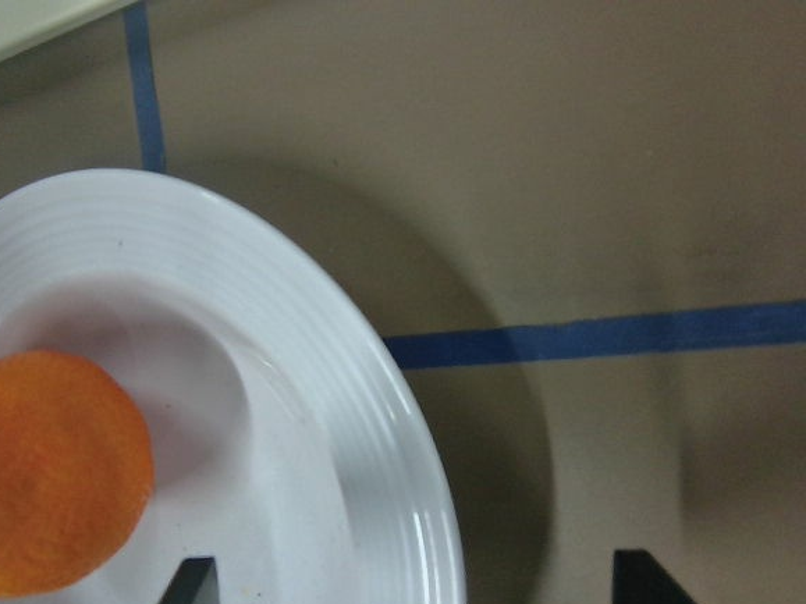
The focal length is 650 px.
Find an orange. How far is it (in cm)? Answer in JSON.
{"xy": [34, 462], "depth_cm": 17.2}
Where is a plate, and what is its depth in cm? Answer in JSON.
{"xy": [299, 473], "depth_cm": 19.8}
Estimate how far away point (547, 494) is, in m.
0.175
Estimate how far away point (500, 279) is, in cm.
17.4
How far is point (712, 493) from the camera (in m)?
0.158
